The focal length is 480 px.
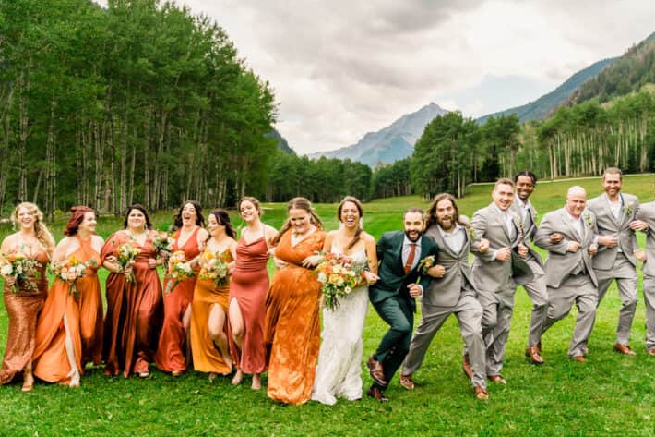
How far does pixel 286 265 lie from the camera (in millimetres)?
6898

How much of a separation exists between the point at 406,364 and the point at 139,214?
15.8 ft

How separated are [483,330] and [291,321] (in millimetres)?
2736

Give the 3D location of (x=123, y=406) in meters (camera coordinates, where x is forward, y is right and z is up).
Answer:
(6.21, -2.64, -2.42)

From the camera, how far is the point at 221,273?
23.6 feet

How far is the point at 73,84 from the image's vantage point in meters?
28.0

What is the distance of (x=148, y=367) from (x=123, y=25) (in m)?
30.2

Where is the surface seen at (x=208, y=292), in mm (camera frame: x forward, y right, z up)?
(7454, -1835, -1145)

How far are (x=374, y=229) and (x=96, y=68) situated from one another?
21027 mm

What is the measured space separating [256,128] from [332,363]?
1676 inches

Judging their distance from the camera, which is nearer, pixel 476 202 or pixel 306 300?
pixel 306 300

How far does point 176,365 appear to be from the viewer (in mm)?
7445

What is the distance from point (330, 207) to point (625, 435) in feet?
184

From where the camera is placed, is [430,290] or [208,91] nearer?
[430,290]

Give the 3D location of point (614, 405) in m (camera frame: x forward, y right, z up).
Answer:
(5.80, 3.51, -2.28)

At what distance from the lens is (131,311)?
7.59 metres

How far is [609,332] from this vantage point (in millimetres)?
9334

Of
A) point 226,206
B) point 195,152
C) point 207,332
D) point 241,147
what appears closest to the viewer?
point 207,332

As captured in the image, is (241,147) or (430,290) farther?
(241,147)

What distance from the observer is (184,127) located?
134ft

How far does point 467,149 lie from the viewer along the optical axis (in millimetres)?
78105

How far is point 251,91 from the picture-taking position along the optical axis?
150 feet

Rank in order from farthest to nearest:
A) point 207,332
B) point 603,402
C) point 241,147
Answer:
point 241,147 > point 207,332 > point 603,402
